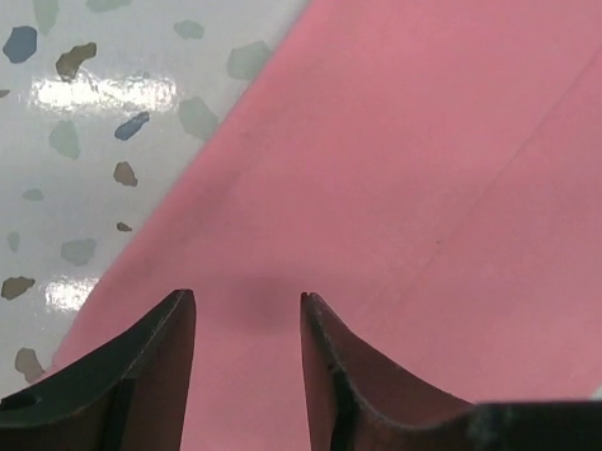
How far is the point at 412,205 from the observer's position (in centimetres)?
20.8

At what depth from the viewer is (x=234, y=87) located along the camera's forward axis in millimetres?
196

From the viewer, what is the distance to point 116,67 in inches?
7.55

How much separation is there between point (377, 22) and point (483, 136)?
0.063 meters

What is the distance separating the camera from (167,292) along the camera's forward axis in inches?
8.09

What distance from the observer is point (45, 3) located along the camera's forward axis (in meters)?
0.186

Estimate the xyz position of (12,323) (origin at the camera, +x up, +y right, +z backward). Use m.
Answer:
(-0.041, -0.122, -0.202)

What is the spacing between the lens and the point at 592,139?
21.0 centimetres

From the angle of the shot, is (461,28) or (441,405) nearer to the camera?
(441,405)

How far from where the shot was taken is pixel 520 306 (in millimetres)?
218

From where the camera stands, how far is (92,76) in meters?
0.192

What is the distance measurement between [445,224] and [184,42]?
129mm

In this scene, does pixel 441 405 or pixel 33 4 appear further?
pixel 33 4

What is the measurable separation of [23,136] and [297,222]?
0.383ft

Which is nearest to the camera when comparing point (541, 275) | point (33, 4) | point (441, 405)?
point (441, 405)

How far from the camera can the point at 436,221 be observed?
0.210m

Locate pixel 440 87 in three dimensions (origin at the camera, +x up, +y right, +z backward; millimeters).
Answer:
(56, 56, -203)

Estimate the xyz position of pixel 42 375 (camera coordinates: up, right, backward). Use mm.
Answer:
(-64, -111, -206)

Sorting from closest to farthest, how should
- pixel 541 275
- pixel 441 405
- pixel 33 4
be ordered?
pixel 441 405
pixel 33 4
pixel 541 275

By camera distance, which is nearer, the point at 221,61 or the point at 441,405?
the point at 441,405

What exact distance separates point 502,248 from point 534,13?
0.315 ft

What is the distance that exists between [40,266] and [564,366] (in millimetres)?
230

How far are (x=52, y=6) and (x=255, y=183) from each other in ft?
0.347
